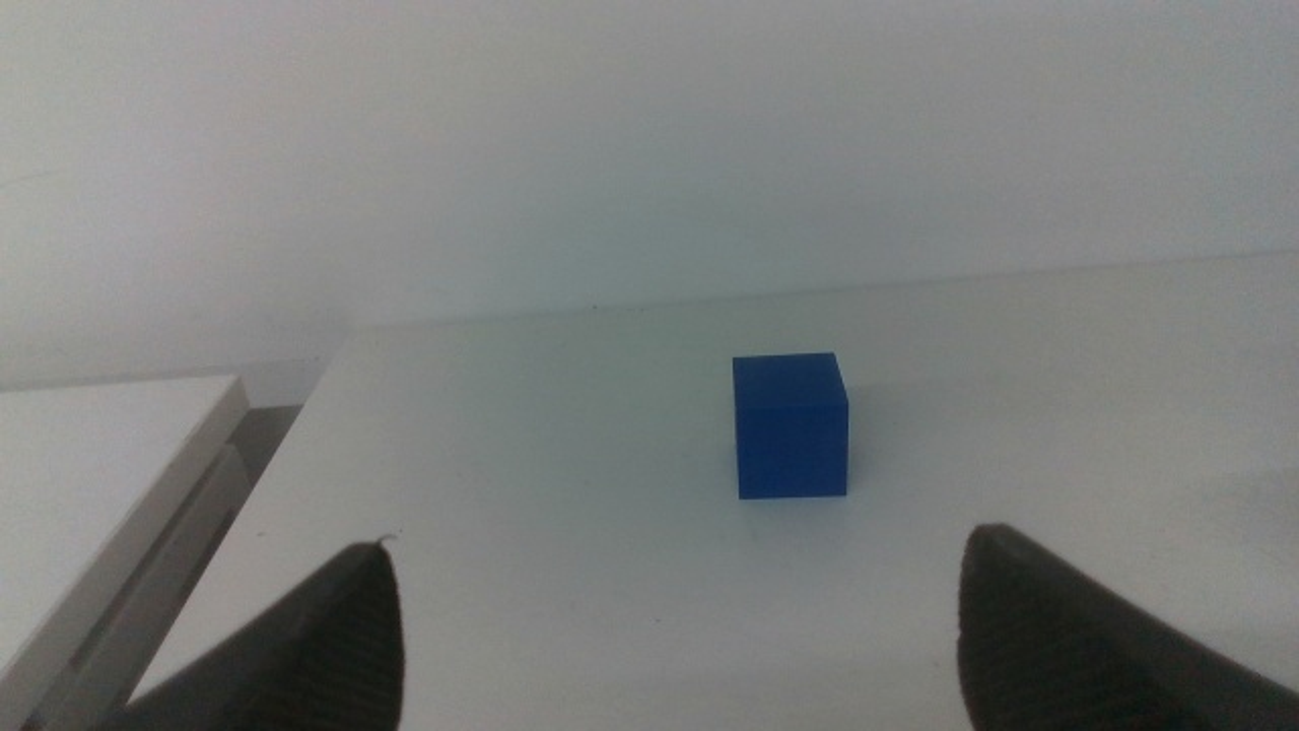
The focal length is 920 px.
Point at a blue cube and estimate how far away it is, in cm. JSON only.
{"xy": [788, 425], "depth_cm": 40.4}
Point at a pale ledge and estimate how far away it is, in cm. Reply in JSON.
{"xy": [122, 488], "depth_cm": 49.2}
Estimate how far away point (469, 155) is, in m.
0.59
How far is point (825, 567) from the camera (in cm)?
38.6
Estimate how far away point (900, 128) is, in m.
0.59
